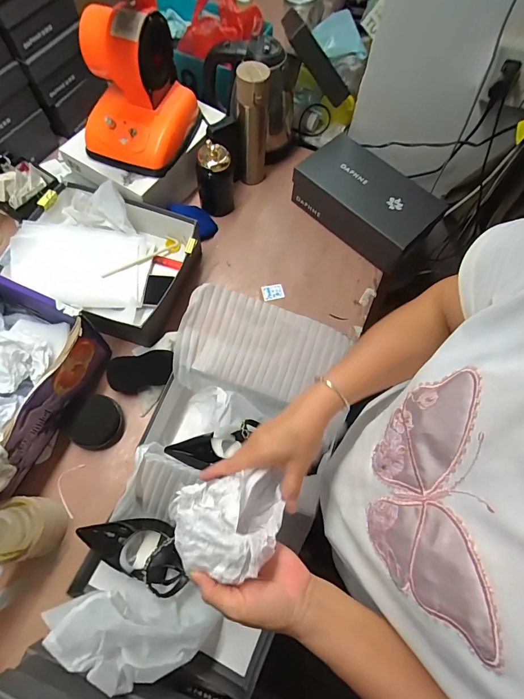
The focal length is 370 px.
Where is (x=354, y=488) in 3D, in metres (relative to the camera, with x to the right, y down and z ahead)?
(0.101, 0.153, 0.401)

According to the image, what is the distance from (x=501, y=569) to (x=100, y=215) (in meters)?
0.792

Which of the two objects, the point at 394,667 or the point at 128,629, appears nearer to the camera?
the point at 394,667

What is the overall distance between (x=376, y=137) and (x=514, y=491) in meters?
0.933

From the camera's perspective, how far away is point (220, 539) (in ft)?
1.116

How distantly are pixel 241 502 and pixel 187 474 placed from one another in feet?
0.663

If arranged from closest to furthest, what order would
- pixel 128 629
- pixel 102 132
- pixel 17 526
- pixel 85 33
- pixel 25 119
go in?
pixel 128 629, pixel 17 526, pixel 85 33, pixel 102 132, pixel 25 119

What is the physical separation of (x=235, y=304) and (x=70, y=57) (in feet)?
2.257

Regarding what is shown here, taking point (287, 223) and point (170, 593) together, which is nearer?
point (170, 593)

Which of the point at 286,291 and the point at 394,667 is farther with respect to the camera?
the point at 286,291

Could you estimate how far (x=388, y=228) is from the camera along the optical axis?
73.5 centimetres

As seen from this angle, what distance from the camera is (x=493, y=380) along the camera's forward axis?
9.93 inches

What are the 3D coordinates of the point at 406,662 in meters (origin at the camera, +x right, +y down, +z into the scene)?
(0.128, 0.276, 0.322)

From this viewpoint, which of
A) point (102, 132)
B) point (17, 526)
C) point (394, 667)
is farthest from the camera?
point (102, 132)

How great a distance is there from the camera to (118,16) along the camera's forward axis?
1.915 ft

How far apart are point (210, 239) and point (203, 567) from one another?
648 mm

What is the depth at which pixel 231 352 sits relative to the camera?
2.040 ft

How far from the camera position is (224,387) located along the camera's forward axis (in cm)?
62.1

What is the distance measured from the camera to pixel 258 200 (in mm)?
879

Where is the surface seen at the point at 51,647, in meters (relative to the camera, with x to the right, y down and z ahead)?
(-0.250, 0.354, 0.435)

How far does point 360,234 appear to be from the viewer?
0.774 m

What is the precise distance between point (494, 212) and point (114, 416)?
89.3 cm

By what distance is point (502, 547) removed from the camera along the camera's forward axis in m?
0.224
